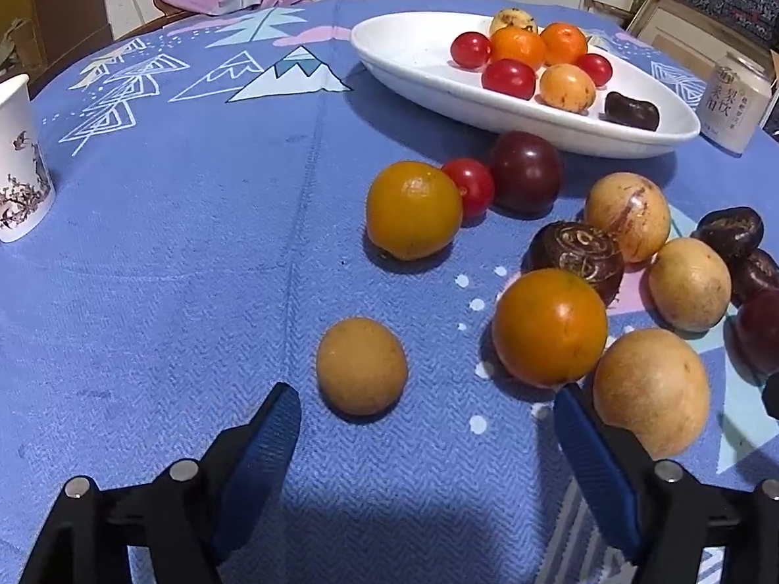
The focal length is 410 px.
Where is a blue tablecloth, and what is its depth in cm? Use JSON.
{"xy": [168, 279], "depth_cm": 14.4}
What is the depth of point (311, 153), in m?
0.204
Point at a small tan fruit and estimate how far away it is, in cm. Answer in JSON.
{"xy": [361, 364], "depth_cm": 10.8}
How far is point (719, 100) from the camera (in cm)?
27.1
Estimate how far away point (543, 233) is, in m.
0.155
